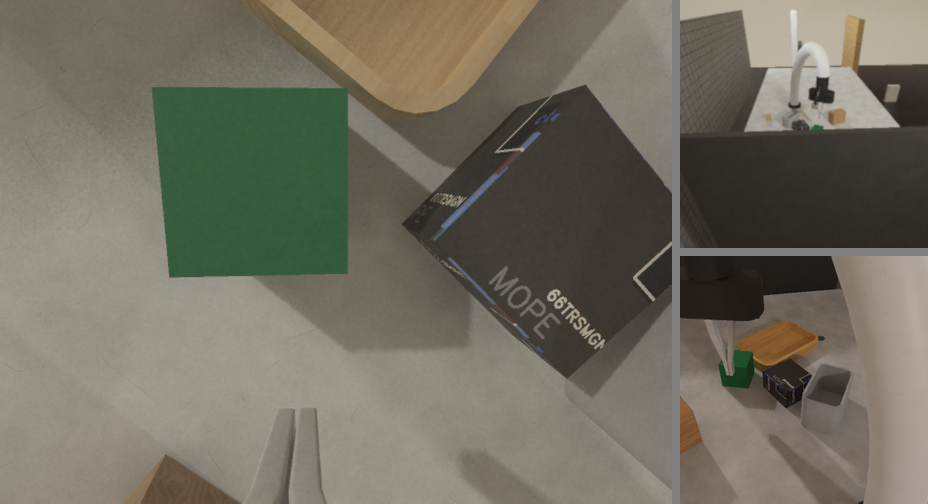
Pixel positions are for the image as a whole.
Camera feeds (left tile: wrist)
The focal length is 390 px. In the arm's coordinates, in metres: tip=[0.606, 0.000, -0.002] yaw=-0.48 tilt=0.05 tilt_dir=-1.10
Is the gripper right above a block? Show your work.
Block: pixel (253, 179)
Where the gripper would land: (302, 330)
Offset right in the picture: about -0.011 m
Offset up in the picture: about 0.069 m
Picture right, in the arm's axes = (cos(yaw), sin(yaw)) = (cos(-0.48), sin(-0.48)) = (0.887, -0.462)
Picture up, in the arm's axes = (-sin(yaw), cos(yaw)) = (0.462, 0.887)
Move = offset right * picture right + offset up * picture up = -0.011 * (0.887, -0.462) + 0.069 * (0.462, 0.887) = (0.022, 0.066) m
New position = tip + move = (0.606, 0.000) + (0.022, 0.066) = (0.628, 0.066) m
Distance to move = sqrt(0.022^2 + 0.066^2) = 0.070 m
Lined up (within 0.02 m)? 0.070 >= 0.02, so no
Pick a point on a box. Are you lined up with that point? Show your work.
Box: pixel (554, 227)
Where the gripper would land: (302, 330)
Offset right in the picture: about 0.087 m
Offset up in the picture: about 0.051 m
Picture right, in the arm's axes = (cos(yaw), sin(yaw)) = (cos(-0.48), sin(-0.48)) = (0.887, -0.462)
Picture up, in the arm's axes = (-sin(yaw), cos(yaw)) = (0.462, 0.887)
Move = offset right * picture right + offset up * picture up = 0.087 * (0.887, -0.462) + 0.051 * (0.462, 0.887) = (0.101, 0.005) m
New position = tip + move = (0.606, 0.000) + (0.101, 0.005) = (0.707, 0.005) m
Distance to move = sqrt(0.101^2 + 0.005^2) = 0.101 m
Lined up (within 0.02 m)? 0.101 >= 0.02, so no
